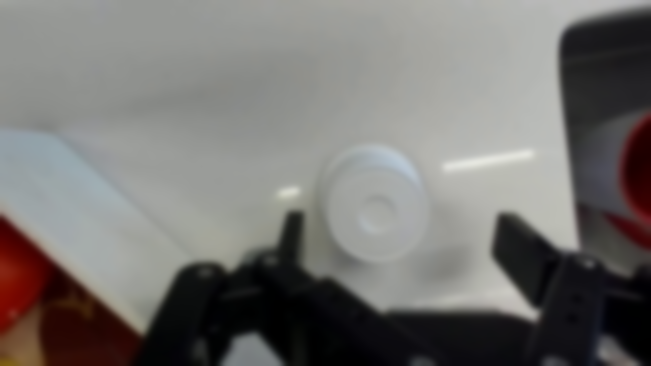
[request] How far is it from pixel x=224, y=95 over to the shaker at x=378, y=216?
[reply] 97 millimetres.
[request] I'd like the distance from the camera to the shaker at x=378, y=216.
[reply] 148 millimetres.
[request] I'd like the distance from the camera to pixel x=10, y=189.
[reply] 130 millimetres.
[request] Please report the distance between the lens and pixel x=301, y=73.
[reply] 184 millimetres.
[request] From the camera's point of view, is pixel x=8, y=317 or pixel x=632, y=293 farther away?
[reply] Pixel x=8, y=317.
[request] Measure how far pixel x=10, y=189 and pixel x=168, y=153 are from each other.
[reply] 66 millimetres.
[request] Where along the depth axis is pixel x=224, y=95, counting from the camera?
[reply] 184 millimetres.
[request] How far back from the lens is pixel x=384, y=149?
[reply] 185 millimetres.
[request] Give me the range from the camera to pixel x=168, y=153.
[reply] 186 millimetres.
